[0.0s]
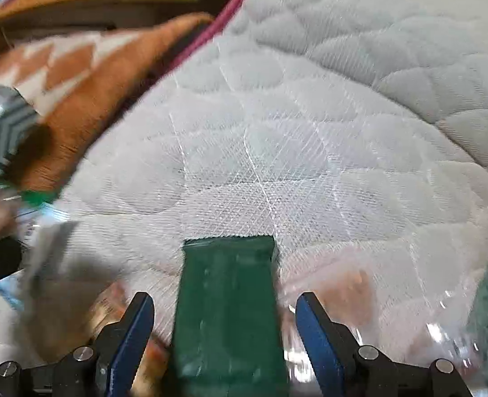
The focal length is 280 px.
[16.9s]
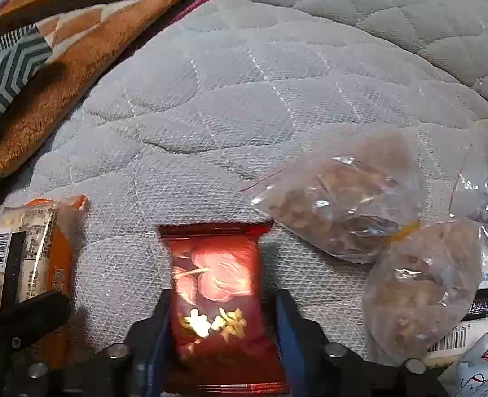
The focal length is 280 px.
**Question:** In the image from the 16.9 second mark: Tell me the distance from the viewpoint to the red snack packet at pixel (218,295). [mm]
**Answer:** Approximately 102 mm.

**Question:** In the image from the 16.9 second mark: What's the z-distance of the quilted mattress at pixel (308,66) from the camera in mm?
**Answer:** Approximately 195 mm.

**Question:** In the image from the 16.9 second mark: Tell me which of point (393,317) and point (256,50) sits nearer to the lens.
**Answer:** Point (393,317).

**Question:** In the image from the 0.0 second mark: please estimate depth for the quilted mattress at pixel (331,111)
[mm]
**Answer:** Approximately 212 mm.

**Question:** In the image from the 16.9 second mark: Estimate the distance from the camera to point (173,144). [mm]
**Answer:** Approximately 163 mm.

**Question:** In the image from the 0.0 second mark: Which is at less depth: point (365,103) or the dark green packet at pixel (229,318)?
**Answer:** The dark green packet at pixel (229,318).

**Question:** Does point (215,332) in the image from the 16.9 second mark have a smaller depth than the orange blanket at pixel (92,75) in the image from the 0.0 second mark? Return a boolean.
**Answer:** True

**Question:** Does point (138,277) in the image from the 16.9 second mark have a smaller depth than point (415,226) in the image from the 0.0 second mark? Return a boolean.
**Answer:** True

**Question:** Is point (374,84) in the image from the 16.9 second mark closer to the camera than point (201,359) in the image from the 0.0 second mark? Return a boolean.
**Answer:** False

